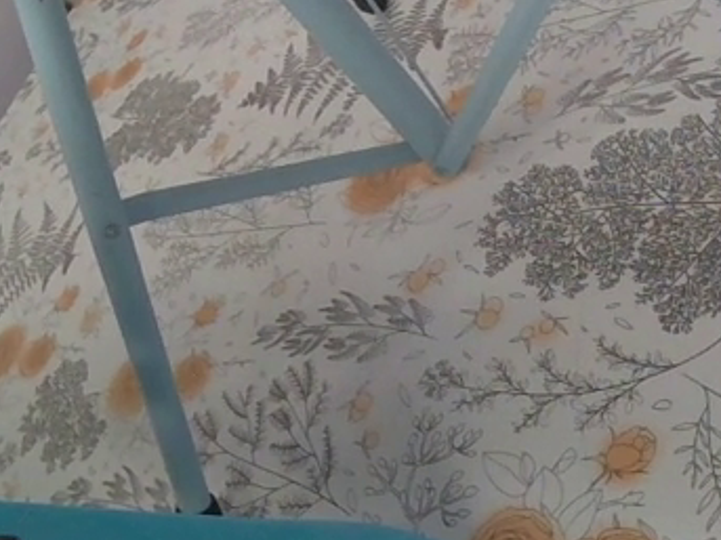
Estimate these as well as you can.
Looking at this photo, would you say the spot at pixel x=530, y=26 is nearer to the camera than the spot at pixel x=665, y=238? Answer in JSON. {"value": true}
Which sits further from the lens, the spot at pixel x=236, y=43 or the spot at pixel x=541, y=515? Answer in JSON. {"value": "spot at pixel x=236, y=43"}
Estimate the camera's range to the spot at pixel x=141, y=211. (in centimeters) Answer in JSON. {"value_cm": 33.5}
